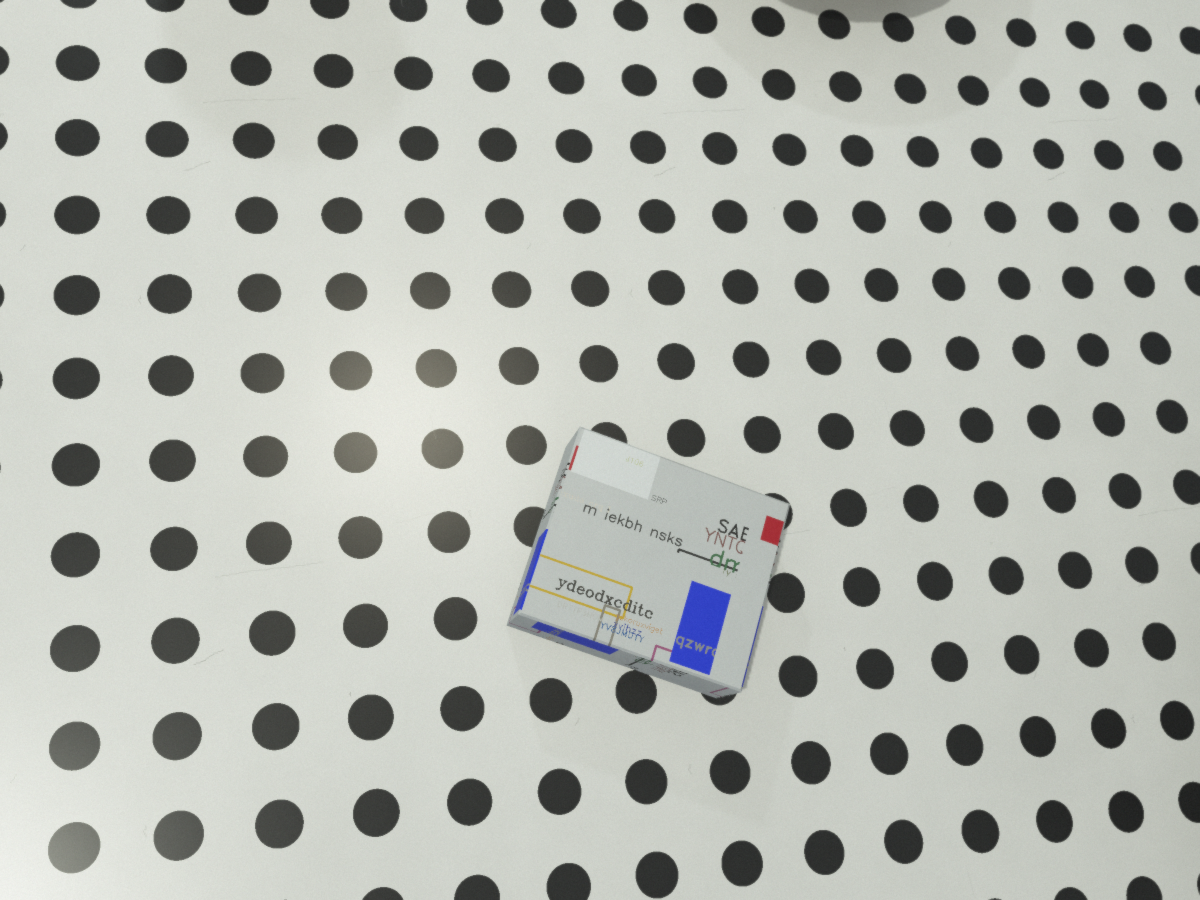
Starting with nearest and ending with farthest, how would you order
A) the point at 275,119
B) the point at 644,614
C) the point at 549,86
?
1. the point at 644,614
2. the point at 275,119
3. the point at 549,86

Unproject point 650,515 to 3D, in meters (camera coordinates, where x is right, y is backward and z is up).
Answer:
(0.018, -0.429, -0.023)

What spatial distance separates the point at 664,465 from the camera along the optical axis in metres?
0.435

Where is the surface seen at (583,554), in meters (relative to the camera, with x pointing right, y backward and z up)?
(-0.006, -0.420, -0.036)

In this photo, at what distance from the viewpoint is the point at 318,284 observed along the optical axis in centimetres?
45.6

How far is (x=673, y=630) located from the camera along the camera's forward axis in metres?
0.419

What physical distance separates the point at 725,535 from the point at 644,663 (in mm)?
54

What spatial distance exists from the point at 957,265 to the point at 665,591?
211 mm

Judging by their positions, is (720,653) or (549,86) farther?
(549,86)

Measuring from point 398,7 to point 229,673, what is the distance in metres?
0.276

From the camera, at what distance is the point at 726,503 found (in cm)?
43.7

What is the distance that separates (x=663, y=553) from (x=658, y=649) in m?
0.034

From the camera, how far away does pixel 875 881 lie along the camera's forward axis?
440mm

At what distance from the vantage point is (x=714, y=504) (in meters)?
0.436

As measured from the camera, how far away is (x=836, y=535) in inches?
18.68

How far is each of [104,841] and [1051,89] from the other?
50.4 centimetres

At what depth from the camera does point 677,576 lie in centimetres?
42.5

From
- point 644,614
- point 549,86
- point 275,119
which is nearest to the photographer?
point 644,614

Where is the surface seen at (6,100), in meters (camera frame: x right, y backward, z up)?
(-0.222, -0.449, 0.130)

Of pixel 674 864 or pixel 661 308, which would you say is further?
pixel 661 308

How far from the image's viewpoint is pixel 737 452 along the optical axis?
1.558 feet

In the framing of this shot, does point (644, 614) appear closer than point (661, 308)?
Yes

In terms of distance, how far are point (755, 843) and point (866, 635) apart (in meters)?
0.090
